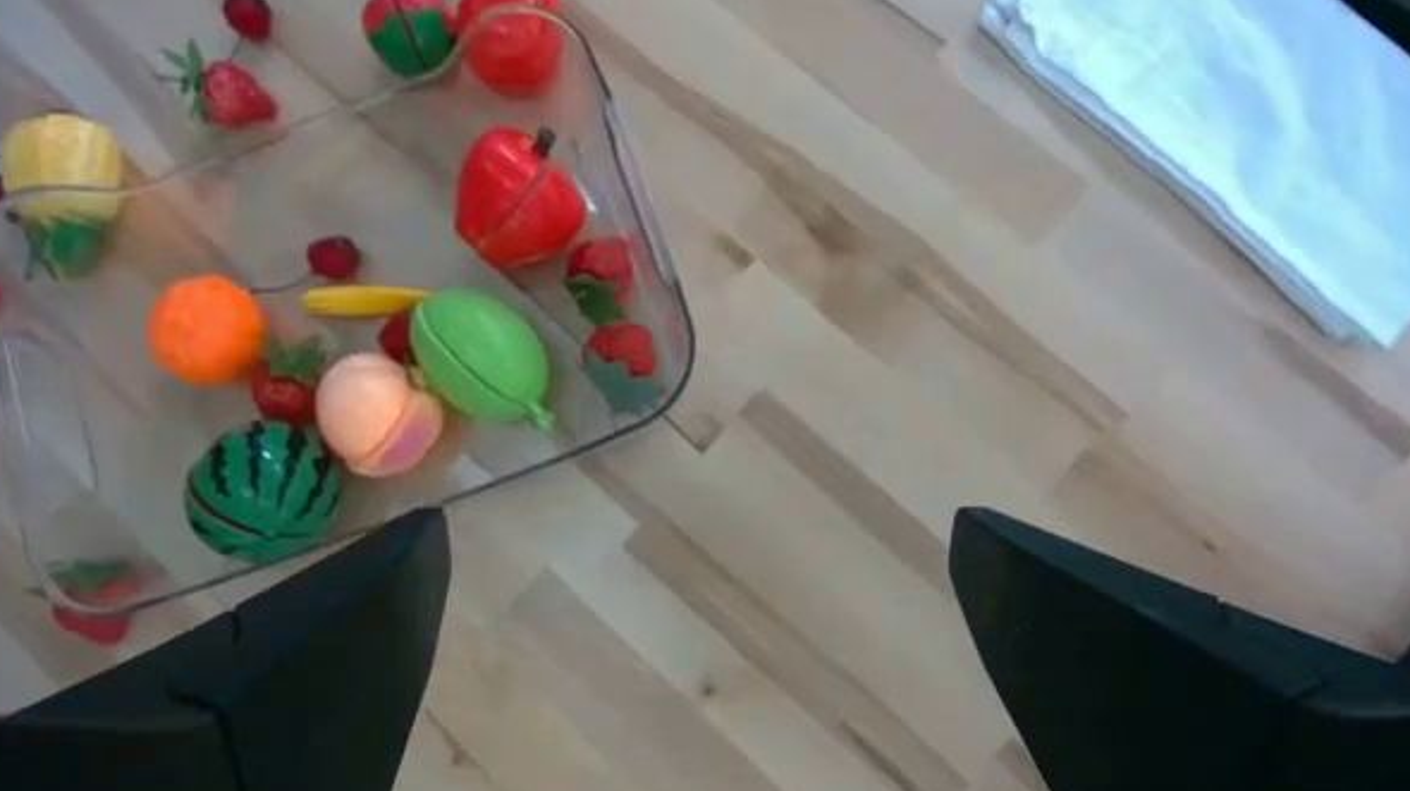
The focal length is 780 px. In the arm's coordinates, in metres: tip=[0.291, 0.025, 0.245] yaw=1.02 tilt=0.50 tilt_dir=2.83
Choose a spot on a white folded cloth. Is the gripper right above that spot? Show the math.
White folded cloth: at (1227, 125)
Going straight down, the gripper lands at: (744, 519)
Gap right in the picture: about 0.225 m
Gap up in the picture: about 0.180 m
Picture right, in the arm's axes = (cos(yaw), sin(yaw)) = (cos(1.02), sin(1.02)) = (0.523, 0.852)
Picture up, in the arm's axes = (-sin(yaw), cos(yaw)) = (-0.852, 0.523)
Move = gap right * picture right + gap up * picture up = 0.225 * (0.523, 0.852) + 0.180 * (-0.852, 0.523) = (-0.036, 0.286) m
New position = tip + move = (0.291, 0.025) + (-0.036, 0.286) = (0.255, 0.311) m
Distance to move = sqrt((-0.036)^2 + 0.286^2) = 0.288 m
Lined up (within 0.02 m)? 0.288 >= 0.02, so no
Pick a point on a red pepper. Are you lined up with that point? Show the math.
Red pepper: at (515, 201)
Going straight down, the gripper lands at: (744, 519)
Gap right in the picture: about -0.095 m
Gap up in the picture: about 0.136 m
Picture right, in the arm's axes = (cos(yaw), sin(yaw)) = (cos(1.02), sin(1.02)) = (0.523, 0.852)
Picture up, in the arm's axes = (-sin(yaw), cos(yaw)) = (-0.852, 0.523)
Move = gap right * picture right + gap up * picture up = -0.095 * (0.523, 0.852) + 0.136 * (-0.852, 0.523) = (-0.166, -0.010) m
New position = tip + move = (0.291, 0.025) + (-0.166, -0.010) = (0.125, 0.015) m
Distance to move = sqrt((-0.166)^2 + (-0.010)^2) = 0.166 m
Lined up (within 0.02 m)? 0.166 >= 0.02, so no
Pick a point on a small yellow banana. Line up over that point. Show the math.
Small yellow banana: at (366, 302)
Going straight down, the gripper lands at: (744, 519)
Gap right in the picture: about -0.167 m
Gap up in the picture: about 0.098 m
Picture right, in the arm's axes = (cos(yaw), sin(yaw)) = (cos(1.02), sin(1.02)) = (0.523, 0.852)
Picture up, in the arm's axes = (-sin(yaw), cos(yaw)) = (-0.852, 0.523)
Move = gap right * picture right + gap up * picture up = -0.167 * (0.523, 0.852) + 0.098 * (-0.852, 0.523) = (-0.171, -0.091) m
New position = tip + move = (0.291, 0.025) + (-0.171, -0.091) = (0.120, -0.066) m
Distance to move = sqrt((-0.171)^2 + (-0.091)^2) = 0.194 m
Lined up before moving (within 0.02 m)? 0.194 >= 0.02, so no
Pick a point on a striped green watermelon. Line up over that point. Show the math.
Striped green watermelon: at (261, 488)
Going straight down, the gripper lands at: (744, 519)
Gap right in the picture: about -0.198 m
Gap up in the picture: about 0.013 m
Picture right, in the arm's axes = (cos(yaw), sin(yaw)) = (cos(1.02), sin(1.02)) = (0.523, 0.852)
Picture up, in the arm's axes = (-sin(yaw), cos(yaw)) = (-0.852, 0.523)
Move = gap right * picture right + gap up * picture up = -0.198 * (0.523, 0.852) + 0.013 * (-0.852, 0.523) = (-0.115, -0.162) m
New position = tip + move = (0.291, 0.025) + (-0.115, -0.162) = (0.176, -0.137) m
Distance to move = sqrt((-0.115)^2 + (-0.162)^2) = 0.199 m
Lined up before moving (within 0.02 m)? 0.199 >= 0.02, so no
